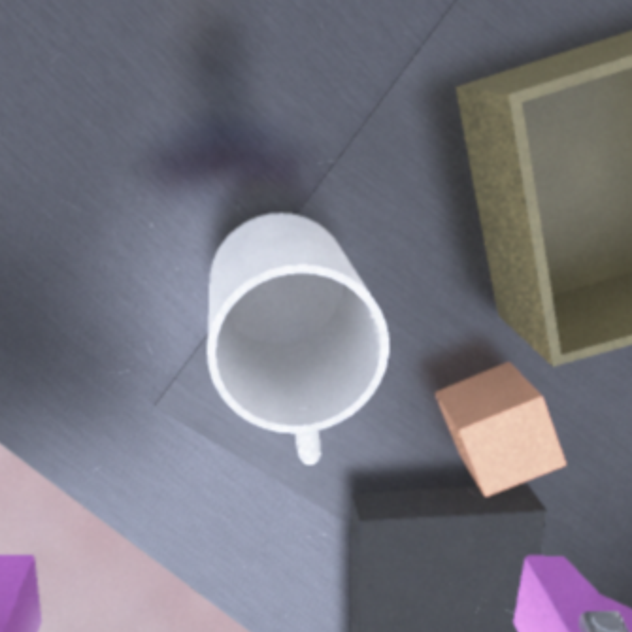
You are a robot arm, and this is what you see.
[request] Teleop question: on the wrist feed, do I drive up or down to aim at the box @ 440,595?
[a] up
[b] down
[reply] b
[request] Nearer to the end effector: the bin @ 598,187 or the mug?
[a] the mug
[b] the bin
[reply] a
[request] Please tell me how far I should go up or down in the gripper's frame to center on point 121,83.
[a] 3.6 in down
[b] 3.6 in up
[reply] b
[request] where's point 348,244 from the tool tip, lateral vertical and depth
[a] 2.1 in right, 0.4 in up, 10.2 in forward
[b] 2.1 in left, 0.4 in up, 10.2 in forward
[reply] a
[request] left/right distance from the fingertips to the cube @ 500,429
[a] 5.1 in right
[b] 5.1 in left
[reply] a
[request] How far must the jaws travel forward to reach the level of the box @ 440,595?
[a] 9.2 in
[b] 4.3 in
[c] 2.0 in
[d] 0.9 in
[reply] a
